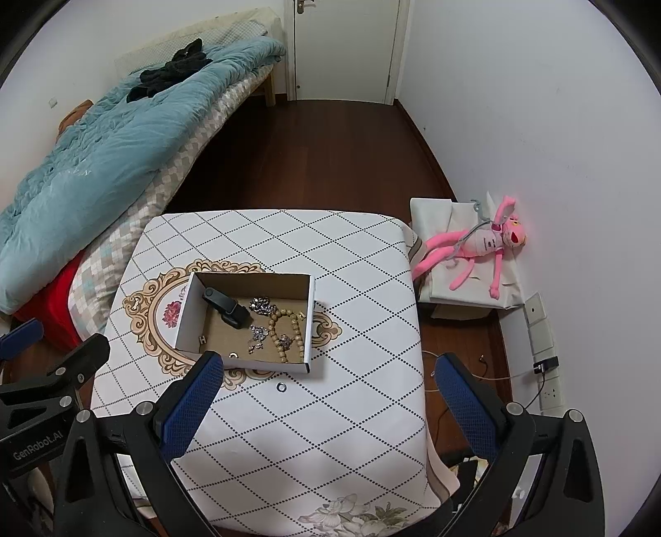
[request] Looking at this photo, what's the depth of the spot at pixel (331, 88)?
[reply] 173.7 cm
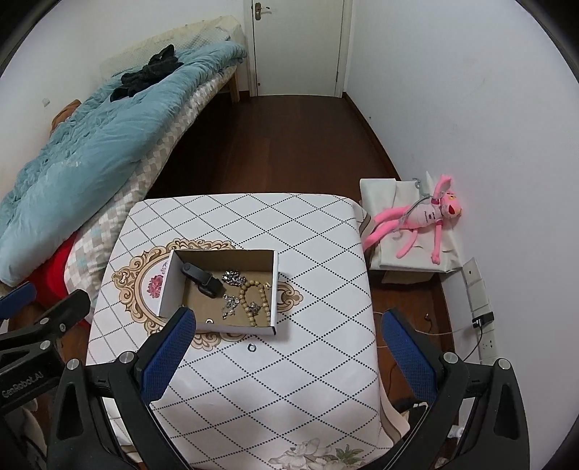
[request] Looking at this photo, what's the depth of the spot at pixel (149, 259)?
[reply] 41.2 cm
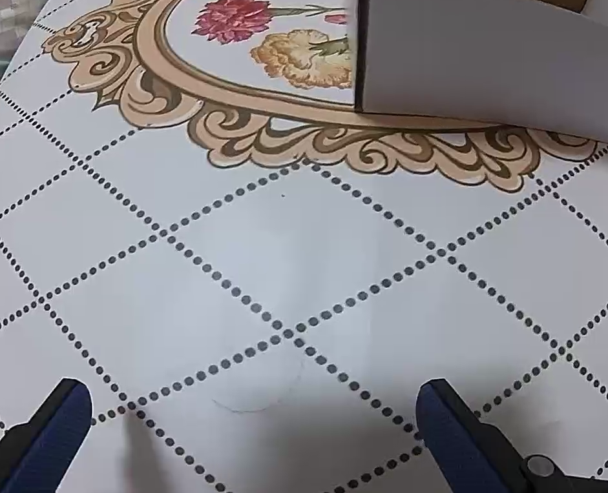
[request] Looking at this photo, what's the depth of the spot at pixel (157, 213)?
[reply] 15.3 cm
